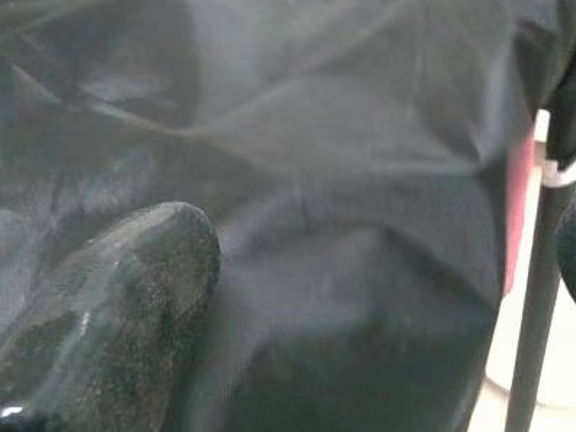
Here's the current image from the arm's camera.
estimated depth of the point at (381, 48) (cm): 18
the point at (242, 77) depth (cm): 16
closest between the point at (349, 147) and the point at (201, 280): point at (201, 280)
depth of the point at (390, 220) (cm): 12
